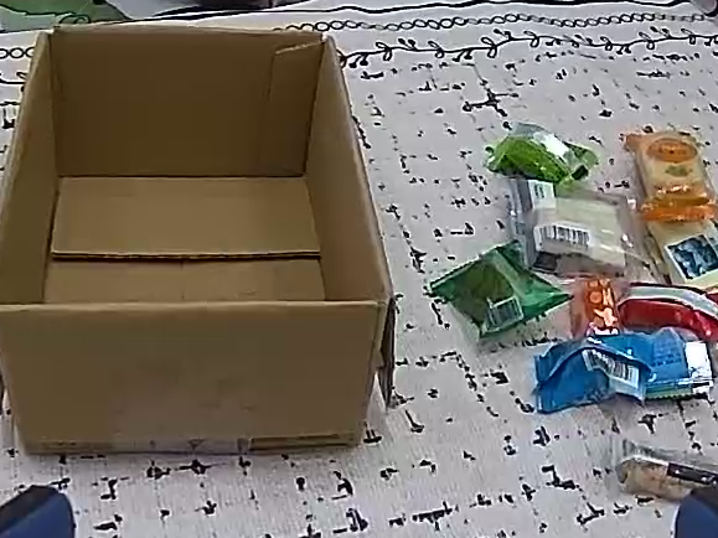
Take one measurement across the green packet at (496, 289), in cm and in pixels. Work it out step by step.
Real size: about 4.2 cm
Edges: (478, 256), (516, 326)
Size in pixels = sqrt((516 - 478)^2 + (326 - 256)^2) = 80 px
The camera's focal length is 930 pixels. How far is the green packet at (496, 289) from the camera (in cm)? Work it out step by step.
Depth = focal length * real size / size in pixels = 930 * 4.2 / 80 = 48.8 cm
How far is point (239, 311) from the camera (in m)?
0.328
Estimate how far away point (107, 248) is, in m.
0.472
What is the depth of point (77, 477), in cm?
37.7
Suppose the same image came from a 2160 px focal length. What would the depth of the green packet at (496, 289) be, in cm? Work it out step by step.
Depth = focal length * real size / size in pixels = 2160 * 4.2 / 80 = 113.4 cm
